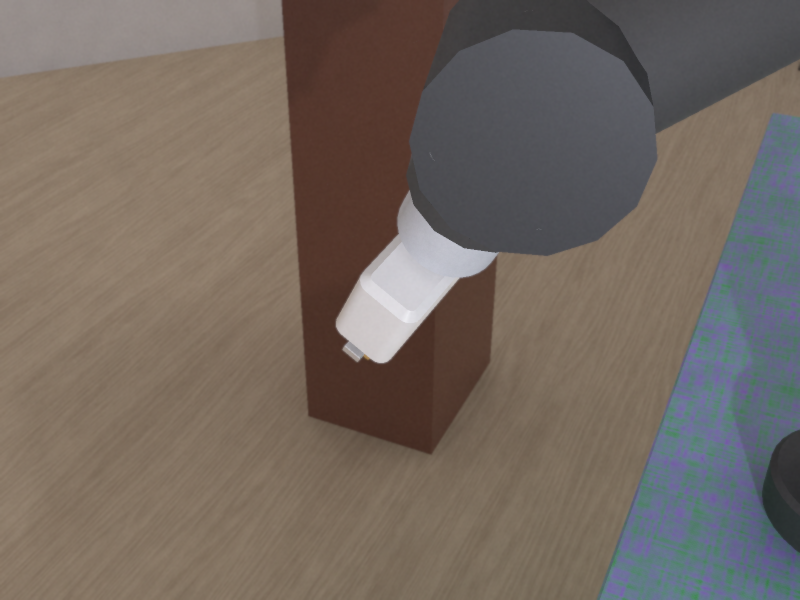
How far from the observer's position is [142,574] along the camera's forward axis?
5.041 feet

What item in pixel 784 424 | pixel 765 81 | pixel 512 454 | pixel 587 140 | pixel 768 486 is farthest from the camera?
pixel 765 81

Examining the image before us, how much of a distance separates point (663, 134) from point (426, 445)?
5.347 feet

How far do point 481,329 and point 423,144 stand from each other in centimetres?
151.6

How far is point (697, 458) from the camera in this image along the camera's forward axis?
0.707 metres

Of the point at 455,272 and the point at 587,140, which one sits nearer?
the point at 587,140

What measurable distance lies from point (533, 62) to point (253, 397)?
5.310 ft

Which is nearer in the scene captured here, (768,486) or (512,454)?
(768,486)

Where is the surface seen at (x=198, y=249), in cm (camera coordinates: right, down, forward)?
(-49.7, -12.5, 238.5)

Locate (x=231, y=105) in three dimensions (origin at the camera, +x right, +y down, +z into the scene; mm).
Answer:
(-550, -635, 3158)

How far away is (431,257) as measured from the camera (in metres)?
0.481

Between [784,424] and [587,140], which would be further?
[784,424]

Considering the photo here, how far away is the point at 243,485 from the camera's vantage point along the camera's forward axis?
170.3 cm

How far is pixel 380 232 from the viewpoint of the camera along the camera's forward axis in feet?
5.102

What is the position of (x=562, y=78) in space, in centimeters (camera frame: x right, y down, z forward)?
(5.9, -8.0, 34.9)

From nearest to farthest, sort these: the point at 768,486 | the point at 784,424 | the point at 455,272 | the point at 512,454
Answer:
the point at 455,272 → the point at 768,486 → the point at 784,424 → the point at 512,454

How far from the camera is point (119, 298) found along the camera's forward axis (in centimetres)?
220.1

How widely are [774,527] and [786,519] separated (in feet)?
0.056

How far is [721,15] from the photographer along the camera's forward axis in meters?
0.380

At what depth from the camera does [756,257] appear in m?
0.946

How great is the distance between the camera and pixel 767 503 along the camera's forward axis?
2.145 feet

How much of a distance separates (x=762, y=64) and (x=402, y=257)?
0.627 ft

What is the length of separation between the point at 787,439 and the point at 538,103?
420mm
